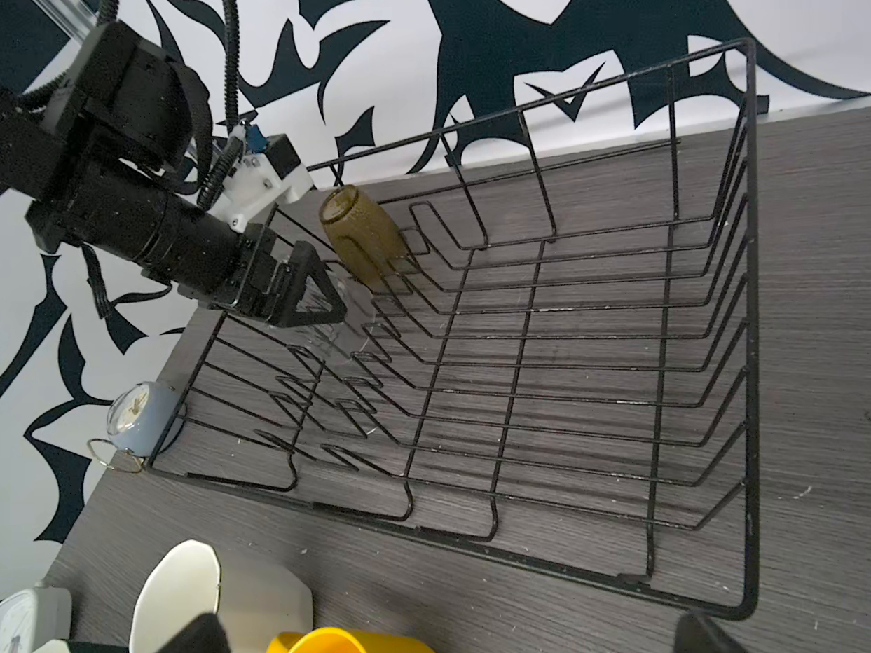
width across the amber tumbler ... 7 centimetres.
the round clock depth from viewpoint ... 58 centimetres.
